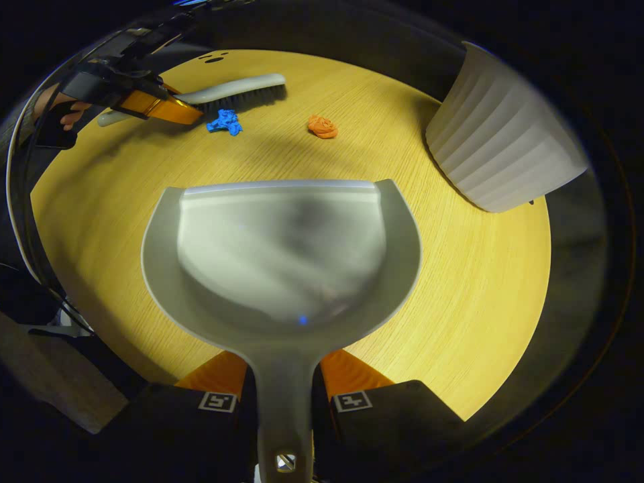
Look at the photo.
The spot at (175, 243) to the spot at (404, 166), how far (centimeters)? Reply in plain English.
Around 27.0 cm.
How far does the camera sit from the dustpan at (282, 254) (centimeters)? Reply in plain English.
It's 17.3 cm away.
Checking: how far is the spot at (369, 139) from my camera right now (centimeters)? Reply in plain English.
I'd estimate 24.7 cm.
